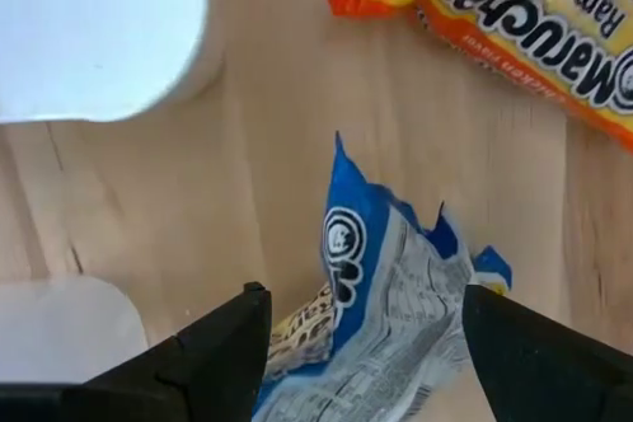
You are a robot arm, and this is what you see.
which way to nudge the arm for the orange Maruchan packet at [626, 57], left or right Right.
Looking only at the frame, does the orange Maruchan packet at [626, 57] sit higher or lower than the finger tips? Higher.
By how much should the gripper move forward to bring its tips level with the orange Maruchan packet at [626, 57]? Roughly 2.1 inches.
